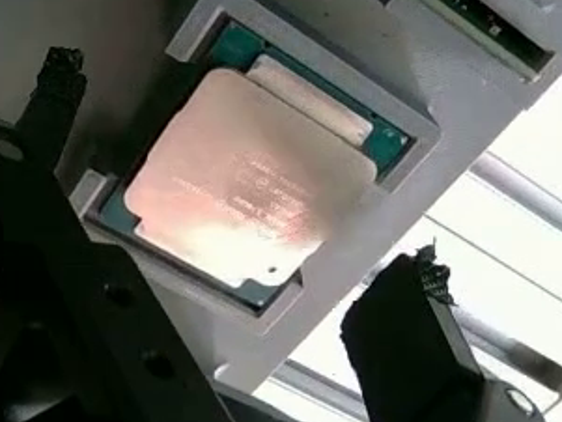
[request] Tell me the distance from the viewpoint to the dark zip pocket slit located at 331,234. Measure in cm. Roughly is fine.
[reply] not found
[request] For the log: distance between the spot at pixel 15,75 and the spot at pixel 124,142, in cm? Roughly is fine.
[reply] 3 centimeters
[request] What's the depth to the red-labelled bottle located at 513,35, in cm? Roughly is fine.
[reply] can't see any red-labelled bottle
